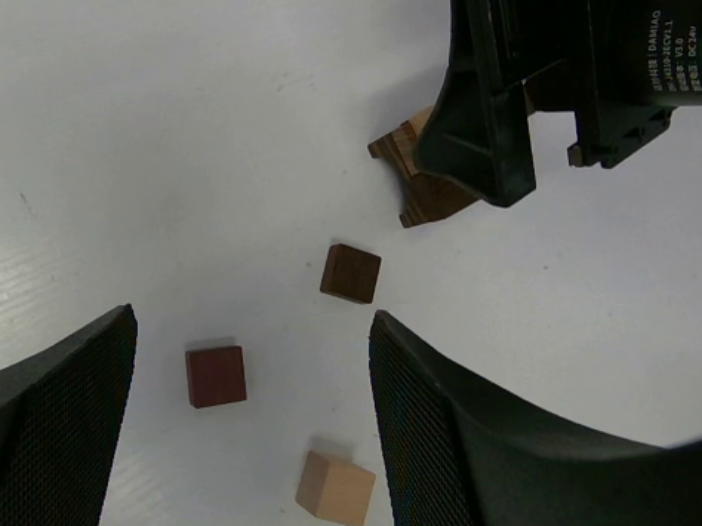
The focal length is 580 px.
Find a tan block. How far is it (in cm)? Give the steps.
Location: (333, 488)
Edges: (299, 480), (369, 497)
Span in pixels = sqrt((369 - 299)^2 + (497 - 480)^2) = 72 px
True span: about 4.0 cm
Depth = focal length * true span / span in pixels = 580 * 4.0 / 72 = 32.2 cm
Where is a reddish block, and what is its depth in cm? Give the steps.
Location: (216, 374)
Edges: (213, 345), (219, 405)
Span in pixels = sqrt((219 - 213)^2 + (405 - 345)^2) = 60 px
True span: about 3.2 cm
Depth = focal length * true span / span in pixels = 580 * 3.2 / 60 = 30.9 cm
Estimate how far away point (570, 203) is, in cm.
42.7
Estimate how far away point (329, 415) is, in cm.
34.4
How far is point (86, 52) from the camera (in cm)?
32.0
